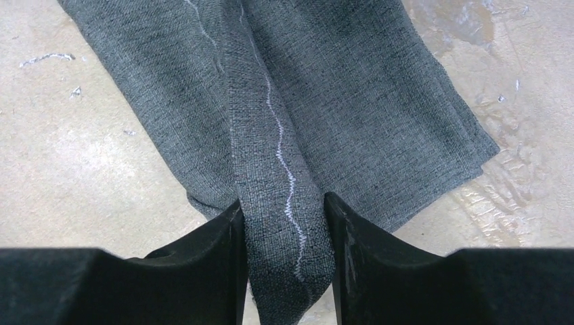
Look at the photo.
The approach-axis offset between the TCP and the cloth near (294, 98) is 2.0 inches.
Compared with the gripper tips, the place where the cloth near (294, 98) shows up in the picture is higher.
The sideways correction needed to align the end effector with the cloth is 0.1 inches to the right.
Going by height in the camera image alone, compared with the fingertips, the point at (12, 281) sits lower.
